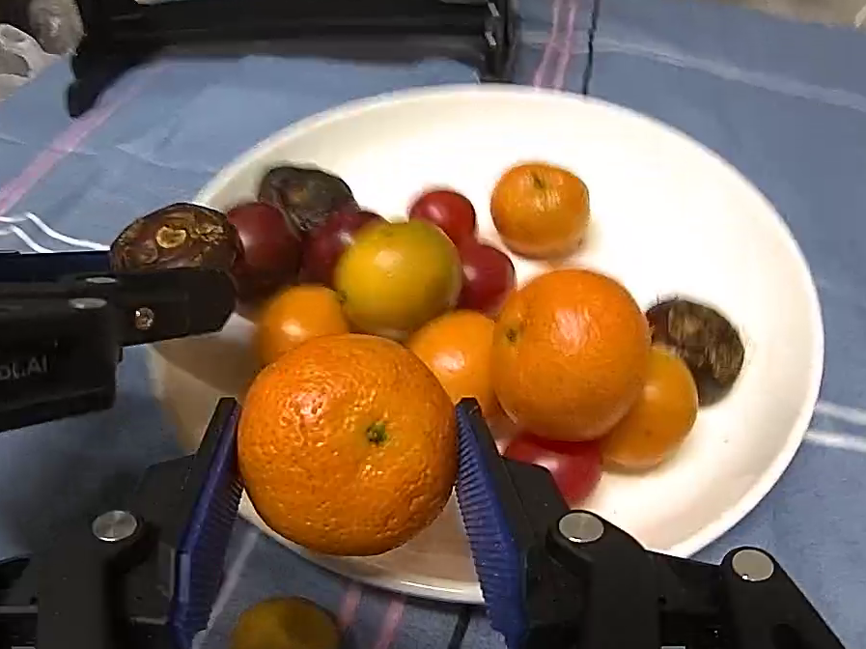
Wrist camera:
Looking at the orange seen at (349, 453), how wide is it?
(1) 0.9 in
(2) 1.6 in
2
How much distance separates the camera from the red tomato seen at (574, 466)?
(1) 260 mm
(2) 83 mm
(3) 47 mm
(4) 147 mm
4
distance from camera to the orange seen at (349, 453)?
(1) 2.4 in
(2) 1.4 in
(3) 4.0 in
3
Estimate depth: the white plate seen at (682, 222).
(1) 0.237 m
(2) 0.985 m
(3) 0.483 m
1
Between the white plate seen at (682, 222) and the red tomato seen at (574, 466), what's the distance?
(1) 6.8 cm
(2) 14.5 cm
2
